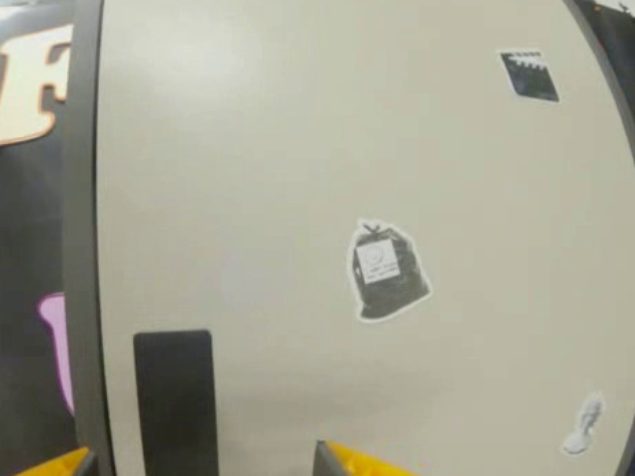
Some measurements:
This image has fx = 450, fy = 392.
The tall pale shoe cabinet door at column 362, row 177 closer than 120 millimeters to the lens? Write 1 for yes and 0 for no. 0
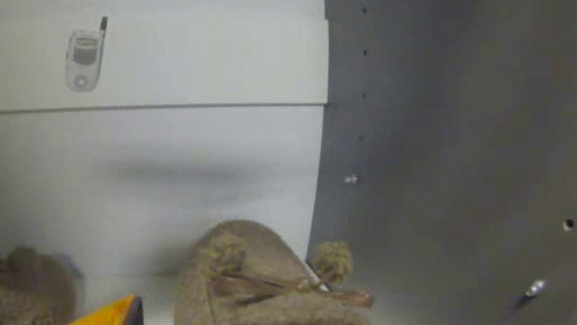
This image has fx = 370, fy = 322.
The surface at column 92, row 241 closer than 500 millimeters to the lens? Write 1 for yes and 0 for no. 1
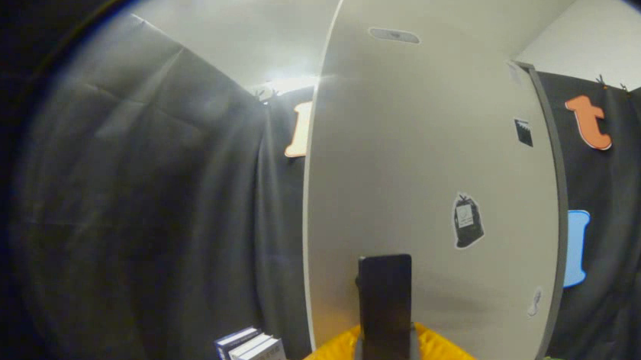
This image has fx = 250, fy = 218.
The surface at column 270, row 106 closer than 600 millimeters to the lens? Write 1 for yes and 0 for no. 0
